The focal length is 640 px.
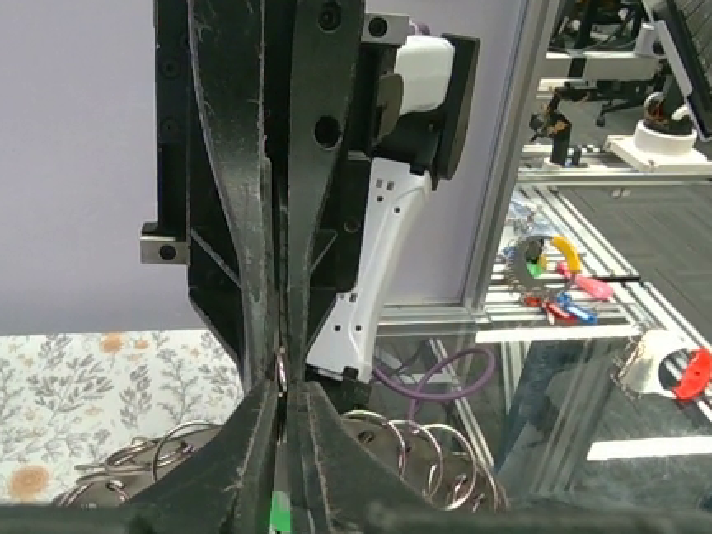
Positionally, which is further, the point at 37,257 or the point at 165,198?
the point at 37,257

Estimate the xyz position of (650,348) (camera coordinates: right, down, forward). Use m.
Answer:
(0.388, 0.109, 0.880)

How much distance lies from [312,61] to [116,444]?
577 millimetres

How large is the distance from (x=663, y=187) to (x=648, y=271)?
160.6 centimetres

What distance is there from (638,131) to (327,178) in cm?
138.9

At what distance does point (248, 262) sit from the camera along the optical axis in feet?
0.555

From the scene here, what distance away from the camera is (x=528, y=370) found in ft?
2.715

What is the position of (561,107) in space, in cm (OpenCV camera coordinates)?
(40.4, -31.3, 133.8)

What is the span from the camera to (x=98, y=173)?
29.65 inches

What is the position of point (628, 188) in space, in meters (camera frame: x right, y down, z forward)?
(0.549, -0.156, 1.365)

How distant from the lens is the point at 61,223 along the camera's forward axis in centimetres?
77.5

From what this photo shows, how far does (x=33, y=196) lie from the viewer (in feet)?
2.467

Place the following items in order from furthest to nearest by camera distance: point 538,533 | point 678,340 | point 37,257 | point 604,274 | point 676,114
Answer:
1. point 676,114
2. point 604,274
3. point 678,340
4. point 37,257
5. point 538,533

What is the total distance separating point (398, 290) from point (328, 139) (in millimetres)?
735

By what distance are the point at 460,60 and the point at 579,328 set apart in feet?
1.731

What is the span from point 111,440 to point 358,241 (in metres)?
0.531

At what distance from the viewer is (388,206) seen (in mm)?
545

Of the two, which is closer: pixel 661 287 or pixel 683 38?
pixel 683 38

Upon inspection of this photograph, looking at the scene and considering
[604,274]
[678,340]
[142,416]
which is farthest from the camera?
[604,274]

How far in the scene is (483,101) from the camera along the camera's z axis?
2.610 feet

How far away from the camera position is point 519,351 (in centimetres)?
86.1

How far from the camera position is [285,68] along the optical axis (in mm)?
190
